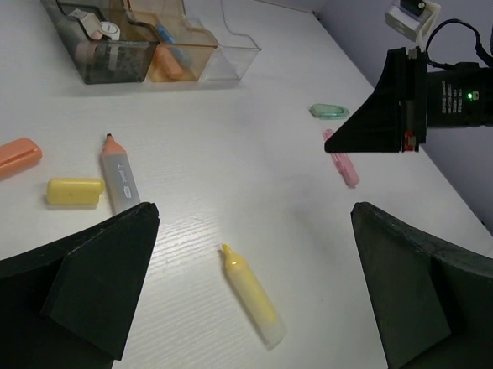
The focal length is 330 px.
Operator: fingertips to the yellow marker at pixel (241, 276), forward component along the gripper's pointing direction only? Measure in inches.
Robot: About 1.6 inches.
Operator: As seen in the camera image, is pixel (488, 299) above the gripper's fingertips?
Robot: No.
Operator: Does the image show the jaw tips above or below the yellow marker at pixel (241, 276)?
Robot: The jaw tips appear above the yellow marker at pixel (241, 276) in the image.
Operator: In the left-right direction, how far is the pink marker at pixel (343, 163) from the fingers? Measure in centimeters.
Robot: 12.8 centimeters to the right, more or less.
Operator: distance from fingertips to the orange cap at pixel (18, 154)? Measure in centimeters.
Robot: Around 23.9 centimeters to the orange cap at pixel (18, 154).
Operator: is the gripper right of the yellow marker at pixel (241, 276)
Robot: Yes.
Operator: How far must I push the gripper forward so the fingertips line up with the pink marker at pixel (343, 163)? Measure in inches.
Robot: It's 10.0 inches.
